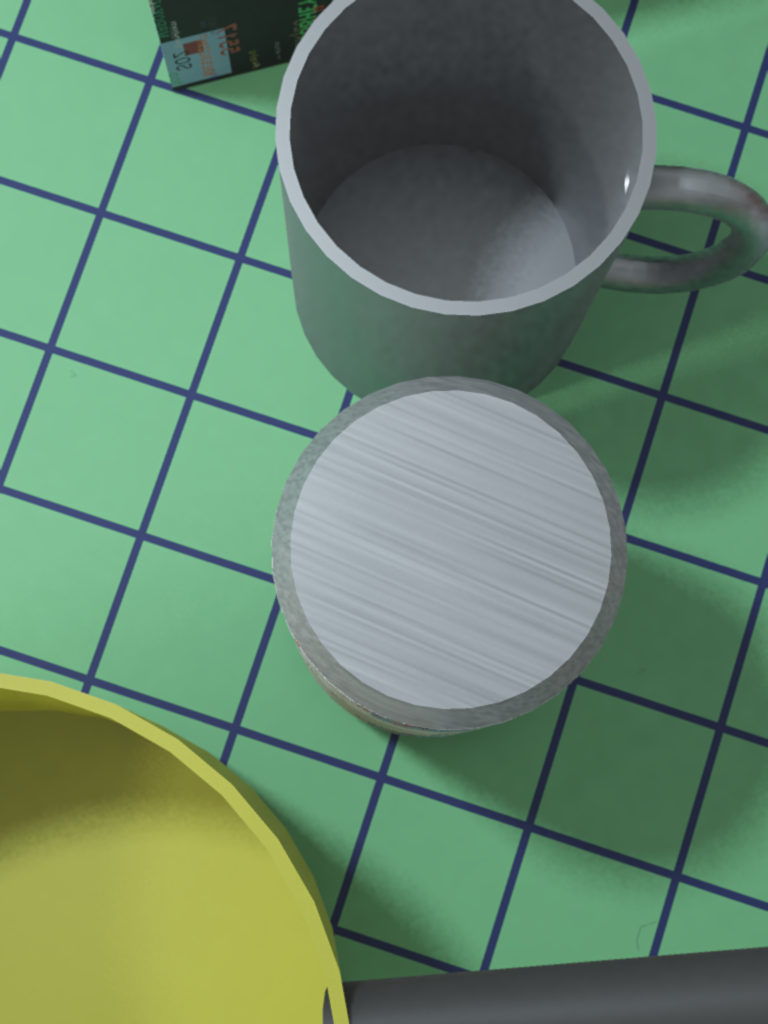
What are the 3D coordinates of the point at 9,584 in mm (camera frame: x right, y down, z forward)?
(-101, 20, 442)

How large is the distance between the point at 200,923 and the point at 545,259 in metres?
0.203

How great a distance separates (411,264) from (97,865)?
7.21 inches

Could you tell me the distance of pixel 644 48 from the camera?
0.469 metres

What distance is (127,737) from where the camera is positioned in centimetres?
43.2

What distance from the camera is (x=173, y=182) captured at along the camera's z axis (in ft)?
1.508

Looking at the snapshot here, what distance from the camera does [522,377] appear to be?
421 millimetres

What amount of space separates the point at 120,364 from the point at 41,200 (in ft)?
0.173

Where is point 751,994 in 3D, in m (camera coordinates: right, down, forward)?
(0.073, 0.096, 0.323)

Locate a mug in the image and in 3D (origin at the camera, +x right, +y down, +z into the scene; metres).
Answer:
(478, 187), at (0.026, -0.091, 0.457)

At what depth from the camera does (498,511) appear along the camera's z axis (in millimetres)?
336

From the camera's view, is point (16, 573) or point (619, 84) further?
point (16, 573)

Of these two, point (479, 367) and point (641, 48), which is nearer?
point (479, 367)

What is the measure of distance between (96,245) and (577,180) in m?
0.135

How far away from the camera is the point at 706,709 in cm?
44.0

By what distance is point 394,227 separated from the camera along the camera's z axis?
45.5 cm

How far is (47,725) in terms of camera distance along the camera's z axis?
1.417ft
